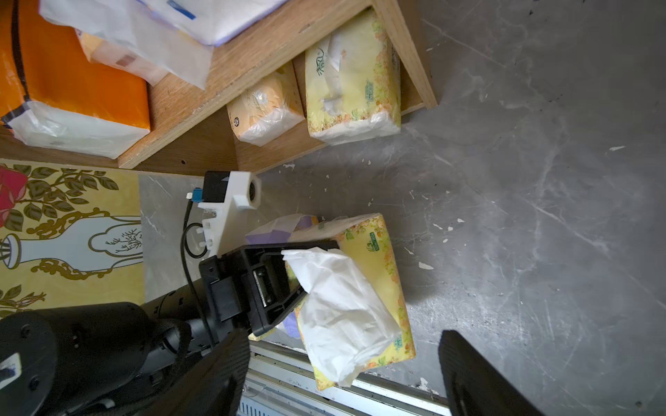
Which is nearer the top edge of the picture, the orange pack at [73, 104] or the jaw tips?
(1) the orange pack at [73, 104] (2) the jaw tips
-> (1)
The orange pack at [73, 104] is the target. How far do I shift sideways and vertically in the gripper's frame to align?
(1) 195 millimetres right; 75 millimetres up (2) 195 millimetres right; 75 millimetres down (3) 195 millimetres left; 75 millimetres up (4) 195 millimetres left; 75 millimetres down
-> (3)
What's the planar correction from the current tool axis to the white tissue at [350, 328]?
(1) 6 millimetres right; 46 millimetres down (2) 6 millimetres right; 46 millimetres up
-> (1)
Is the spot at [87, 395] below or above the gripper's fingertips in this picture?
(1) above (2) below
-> (2)
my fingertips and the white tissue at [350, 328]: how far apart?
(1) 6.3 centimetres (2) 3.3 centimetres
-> (1)
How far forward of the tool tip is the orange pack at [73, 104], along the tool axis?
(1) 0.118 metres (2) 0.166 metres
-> (1)
